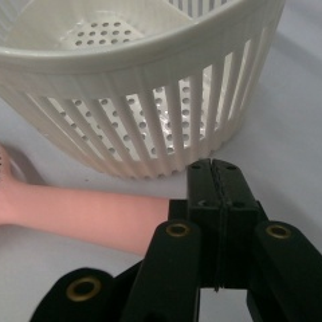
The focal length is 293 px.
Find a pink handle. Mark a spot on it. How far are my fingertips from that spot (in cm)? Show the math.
Where the fingertips would meet: at (205, 178), depth ≈ 11.2 cm
Pink handle: at (85, 215), depth ≈ 13.2 cm
Ahead = object depth − fingertip depth = 13.2 − 11.2 = 2.0 cm
Right of the fingertips ≈ -5.3 cm
Down from the fingertips ≈ 1.8 cm
Straight-line distance = √(ahead² + right² + down²) = √(2.0² + (-5.3)² + 1.8²) = 5.9 cm
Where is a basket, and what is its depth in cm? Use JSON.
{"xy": [120, 81], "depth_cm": 7.9}
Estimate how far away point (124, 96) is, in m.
0.09
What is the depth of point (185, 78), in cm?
9.0
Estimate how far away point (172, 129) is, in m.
0.11
